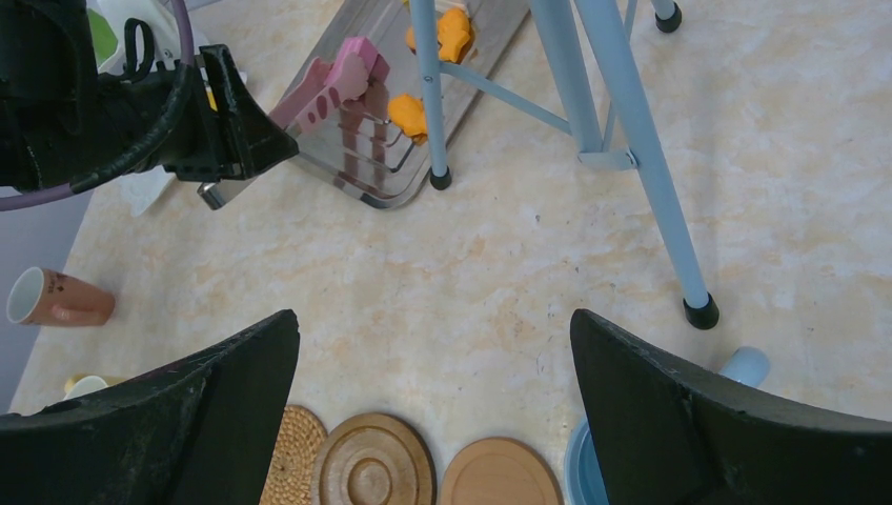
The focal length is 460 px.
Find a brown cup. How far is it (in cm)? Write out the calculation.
Position in the image: (54, 300)
Edge pixels: (59, 325), (62, 274)
Size in pixels = √((62 - 59)² + (325 - 274)²) = 51 px
Actual size ≈ 6.2 cm
Depth = focal length · actual size / size in pixels = 460 · 6.2 / 51 = 55.9 cm
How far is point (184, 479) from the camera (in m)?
0.081
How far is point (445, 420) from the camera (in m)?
0.363
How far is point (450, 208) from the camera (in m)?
0.423
